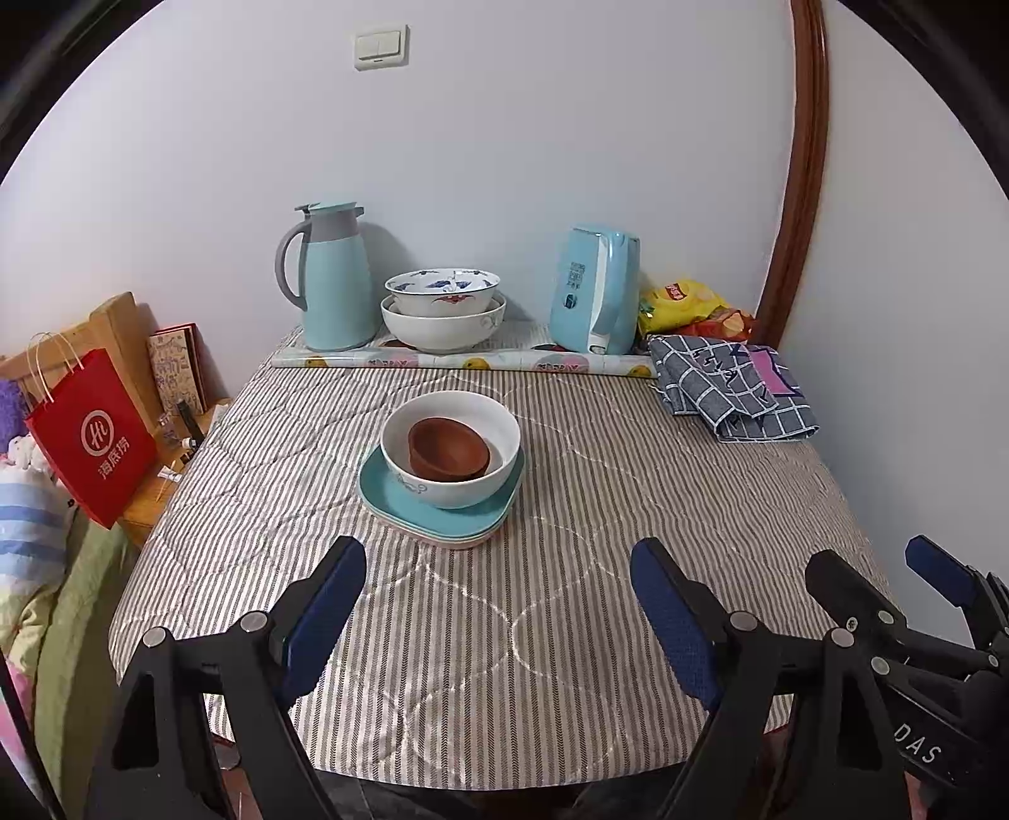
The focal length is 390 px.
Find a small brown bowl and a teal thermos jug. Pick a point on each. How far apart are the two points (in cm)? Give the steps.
Small brown bowl: at (449, 447), depth ≈ 35.0 cm
Teal thermos jug: at (332, 278), depth ≈ 51.2 cm
Offset across the image ≈ 32.5 cm
Depth offset = 51.2 − 35.0 = 16.2 cm
Distance = √(offset across the image² + depth offset²) = √(32.5² + 16.2²) = 36.3 cm
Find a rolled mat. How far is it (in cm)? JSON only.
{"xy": [461, 362], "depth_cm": 54.4}
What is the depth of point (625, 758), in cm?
19.3
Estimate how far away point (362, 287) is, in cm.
55.6
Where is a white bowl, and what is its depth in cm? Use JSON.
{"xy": [464, 486], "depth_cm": 29.5}
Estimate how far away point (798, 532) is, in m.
0.349
